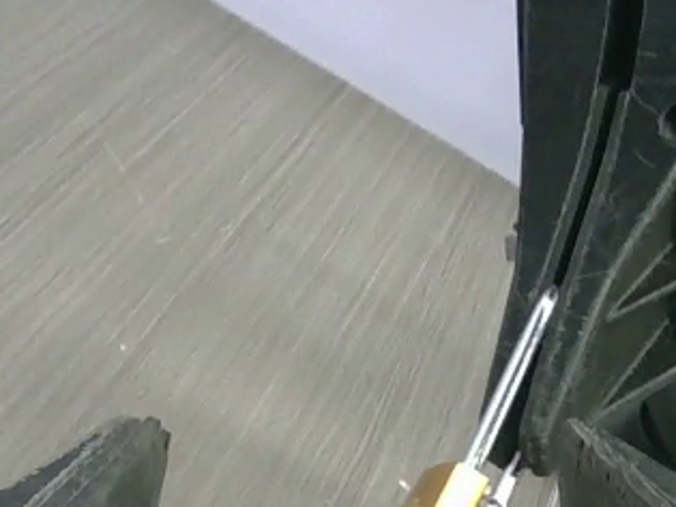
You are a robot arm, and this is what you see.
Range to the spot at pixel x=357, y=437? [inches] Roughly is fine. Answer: 21
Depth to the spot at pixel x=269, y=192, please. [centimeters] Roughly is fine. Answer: 66
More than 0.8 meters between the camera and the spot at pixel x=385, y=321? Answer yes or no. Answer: No
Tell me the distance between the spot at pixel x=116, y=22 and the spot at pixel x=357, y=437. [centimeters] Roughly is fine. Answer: 42
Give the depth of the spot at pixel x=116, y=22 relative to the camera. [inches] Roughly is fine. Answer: 29
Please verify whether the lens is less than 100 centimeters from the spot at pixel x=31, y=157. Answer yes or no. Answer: Yes
